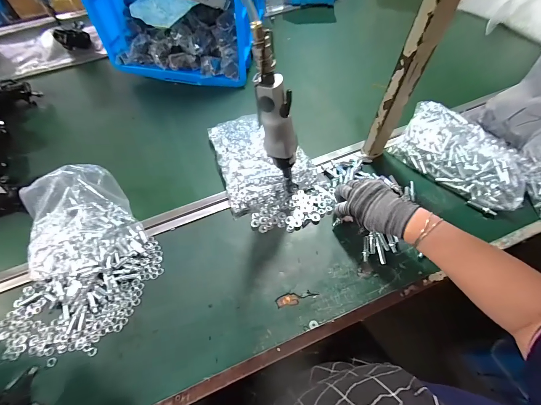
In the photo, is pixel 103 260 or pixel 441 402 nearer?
pixel 441 402

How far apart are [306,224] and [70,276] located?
439mm

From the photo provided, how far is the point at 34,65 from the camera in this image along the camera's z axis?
81.6 centimetres

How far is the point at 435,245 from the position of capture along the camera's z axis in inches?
15.67

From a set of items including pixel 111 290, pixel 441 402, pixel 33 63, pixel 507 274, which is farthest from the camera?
pixel 33 63

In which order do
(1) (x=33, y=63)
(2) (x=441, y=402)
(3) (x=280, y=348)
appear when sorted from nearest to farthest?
(2) (x=441, y=402), (3) (x=280, y=348), (1) (x=33, y=63)

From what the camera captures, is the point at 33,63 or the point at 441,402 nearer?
the point at 441,402

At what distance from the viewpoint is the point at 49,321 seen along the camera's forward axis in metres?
0.449

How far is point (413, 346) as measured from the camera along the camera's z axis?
774 mm

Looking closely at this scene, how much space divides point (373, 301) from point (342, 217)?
0.156 metres

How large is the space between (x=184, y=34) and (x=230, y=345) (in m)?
0.757

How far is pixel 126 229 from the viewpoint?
1.677 feet

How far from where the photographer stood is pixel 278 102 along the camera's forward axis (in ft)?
1.202

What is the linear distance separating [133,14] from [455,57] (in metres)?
1.036

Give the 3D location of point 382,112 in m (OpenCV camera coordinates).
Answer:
(0.206, -0.165, 0.491)

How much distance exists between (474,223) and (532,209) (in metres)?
0.116

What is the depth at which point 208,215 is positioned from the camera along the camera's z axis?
540 millimetres

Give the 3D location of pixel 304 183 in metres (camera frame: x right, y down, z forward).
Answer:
(0.070, -0.039, 0.553)

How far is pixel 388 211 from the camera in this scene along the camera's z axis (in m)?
0.422

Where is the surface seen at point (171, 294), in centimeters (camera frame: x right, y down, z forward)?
(-17.5, 16.2, 47.0)

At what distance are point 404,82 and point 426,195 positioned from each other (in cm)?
23.3

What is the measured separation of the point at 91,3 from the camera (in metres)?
0.627

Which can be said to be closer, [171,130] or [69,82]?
[171,130]
